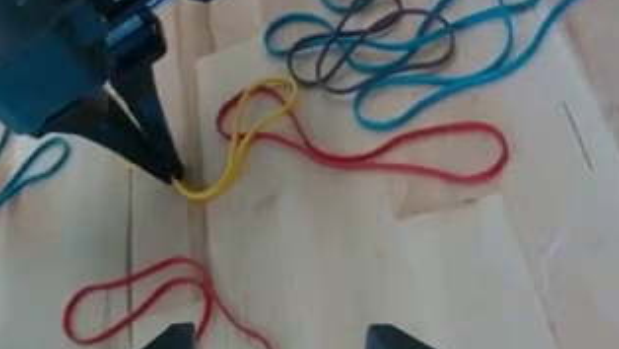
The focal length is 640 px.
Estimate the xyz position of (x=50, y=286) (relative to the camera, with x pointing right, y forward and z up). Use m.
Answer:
(-0.138, 0.321, -0.059)

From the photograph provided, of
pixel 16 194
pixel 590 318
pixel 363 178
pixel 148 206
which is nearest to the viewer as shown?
pixel 590 318

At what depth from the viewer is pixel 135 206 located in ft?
1.088

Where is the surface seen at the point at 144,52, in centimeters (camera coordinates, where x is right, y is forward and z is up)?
(-7.2, 27.7, 5.3)

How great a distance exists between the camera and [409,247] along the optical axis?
0.271 metres

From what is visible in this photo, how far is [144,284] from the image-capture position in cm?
30.2

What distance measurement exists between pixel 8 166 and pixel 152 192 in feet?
0.390

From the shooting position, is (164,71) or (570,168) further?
(164,71)

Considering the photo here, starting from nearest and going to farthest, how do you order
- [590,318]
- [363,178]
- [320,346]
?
1. [590,318]
2. [320,346]
3. [363,178]

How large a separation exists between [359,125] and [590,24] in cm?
10.6

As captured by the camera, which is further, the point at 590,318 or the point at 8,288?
the point at 8,288

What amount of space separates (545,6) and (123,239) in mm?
230

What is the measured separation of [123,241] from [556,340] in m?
0.205

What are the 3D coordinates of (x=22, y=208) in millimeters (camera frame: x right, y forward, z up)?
(-170, 360, -19)

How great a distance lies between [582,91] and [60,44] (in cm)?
20.9

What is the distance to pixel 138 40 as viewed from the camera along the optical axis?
277 mm

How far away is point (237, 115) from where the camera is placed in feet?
1.118

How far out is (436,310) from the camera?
0.830 feet

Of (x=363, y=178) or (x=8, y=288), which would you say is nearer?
(x=363, y=178)

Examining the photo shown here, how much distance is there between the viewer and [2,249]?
346 mm

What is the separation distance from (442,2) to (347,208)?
11.8 centimetres

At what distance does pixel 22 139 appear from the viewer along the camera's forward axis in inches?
15.49

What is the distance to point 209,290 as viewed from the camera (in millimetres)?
289
